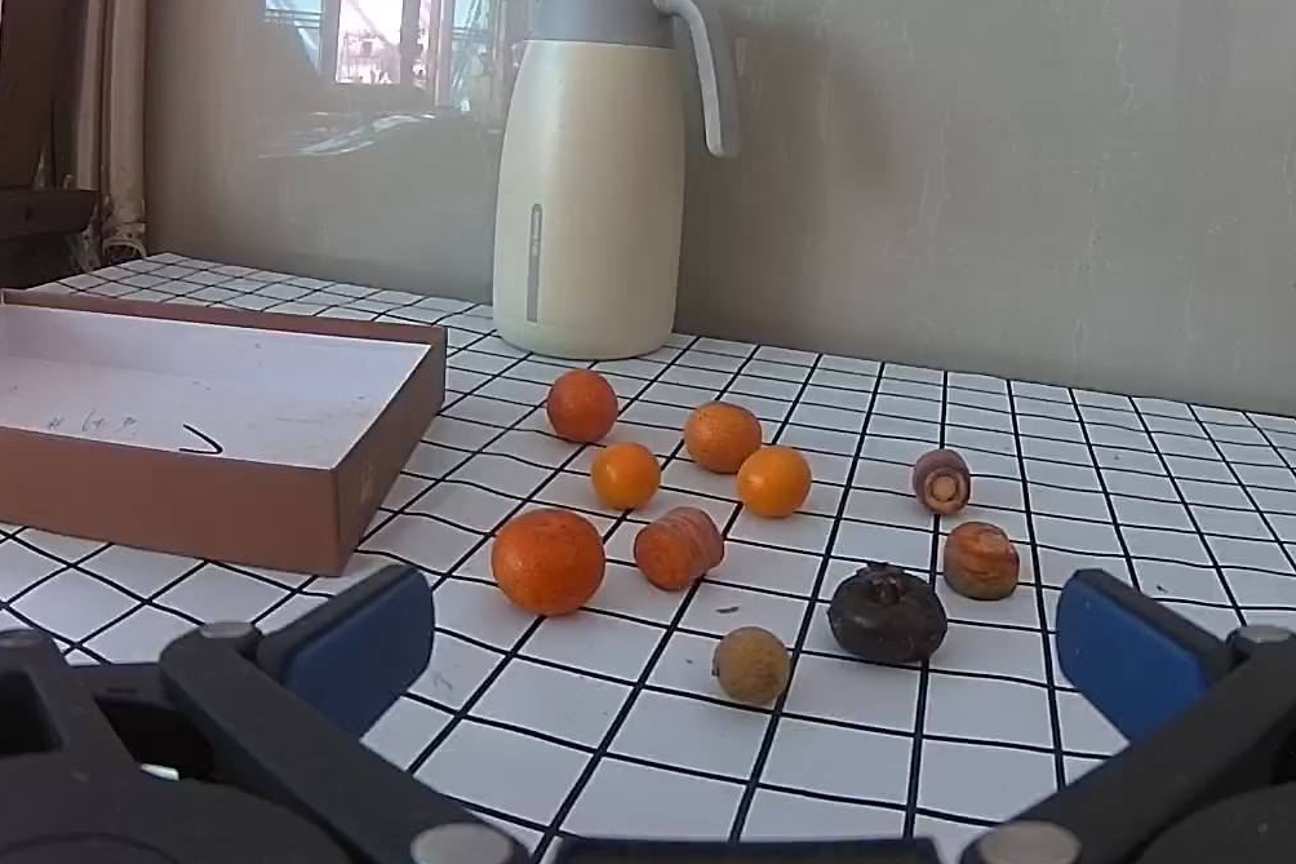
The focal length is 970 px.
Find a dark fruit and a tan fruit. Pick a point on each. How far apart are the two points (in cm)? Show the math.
Dark fruit: pixel (887, 612), depth ≈ 33.8 cm
Tan fruit: pixel (748, 665), depth ≈ 30.3 cm
Offset in the image plane ≈ 5.1 cm
Depth offset = 33.8 - 30.3 = 3.5 cm
Straight-line distance = sqrt(offset in the image plane^2 + depth offset^2) = sqrt(5.1^2 + 3.5^2) = 6.2 cm
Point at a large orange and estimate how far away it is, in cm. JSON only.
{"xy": [546, 561], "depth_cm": 33.9}
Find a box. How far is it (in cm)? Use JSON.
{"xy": [127, 490], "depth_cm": 33.9}
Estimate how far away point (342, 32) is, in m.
0.81
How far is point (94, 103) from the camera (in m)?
0.82
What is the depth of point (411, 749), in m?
0.26
